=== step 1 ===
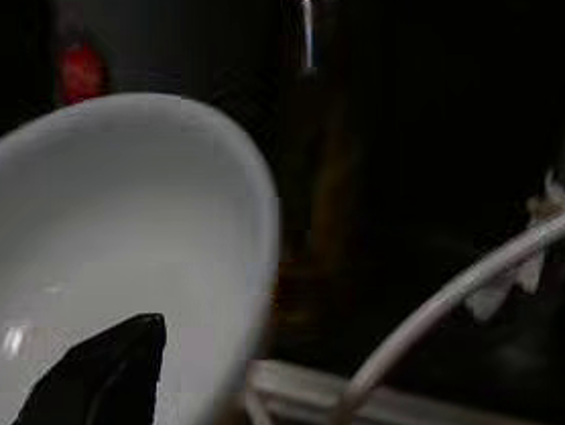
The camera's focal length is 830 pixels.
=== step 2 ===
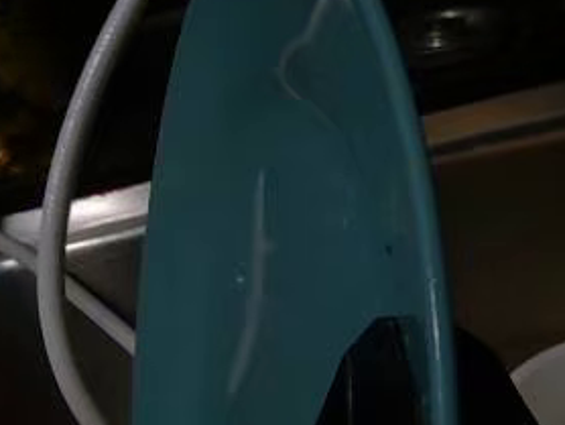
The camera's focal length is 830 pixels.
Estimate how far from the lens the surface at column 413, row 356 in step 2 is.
8.1cm

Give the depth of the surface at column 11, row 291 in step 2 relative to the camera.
46.8cm

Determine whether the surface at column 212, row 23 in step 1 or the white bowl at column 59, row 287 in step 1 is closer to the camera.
The white bowl at column 59, row 287 in step 1

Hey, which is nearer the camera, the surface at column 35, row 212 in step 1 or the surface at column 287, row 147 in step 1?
The surface at column 35, row 212 in step 1

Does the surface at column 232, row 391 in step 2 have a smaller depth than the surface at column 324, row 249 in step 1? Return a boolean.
True

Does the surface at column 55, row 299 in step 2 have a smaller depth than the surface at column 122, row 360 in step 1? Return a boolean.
False

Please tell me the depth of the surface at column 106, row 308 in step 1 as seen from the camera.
26.4cm

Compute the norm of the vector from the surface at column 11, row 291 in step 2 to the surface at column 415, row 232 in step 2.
42.6cm

